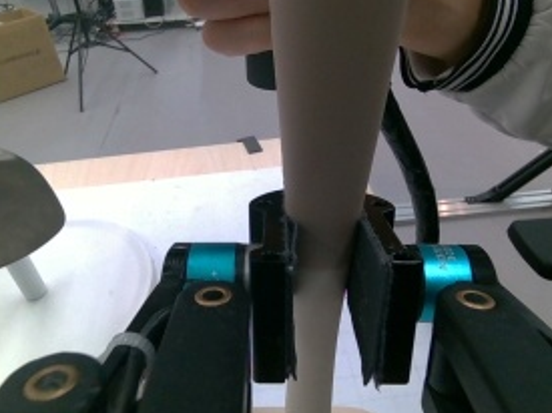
Question: Need depth of the spot at 139,183 from the camera. (in mm)
Answer: roughly 535 mm

Question: Is the distance from the camera to the spot at 83,69 smaller than the distance from the camera to the spot at 514,171? (yes/no)
Answer: no

Question: Compared with the spot at 51,259, is the spot at 239,91 closer to the camera? (yes/no)
Answer: no

